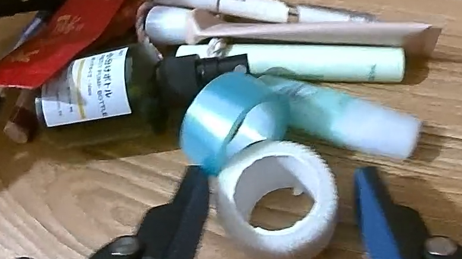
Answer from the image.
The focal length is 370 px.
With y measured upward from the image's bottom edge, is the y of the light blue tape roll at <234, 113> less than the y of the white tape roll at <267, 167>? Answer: No
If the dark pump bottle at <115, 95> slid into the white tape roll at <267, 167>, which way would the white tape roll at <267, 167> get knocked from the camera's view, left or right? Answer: Right
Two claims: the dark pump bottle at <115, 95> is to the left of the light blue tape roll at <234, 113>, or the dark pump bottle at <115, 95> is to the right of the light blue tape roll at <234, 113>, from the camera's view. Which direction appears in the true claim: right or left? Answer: Left
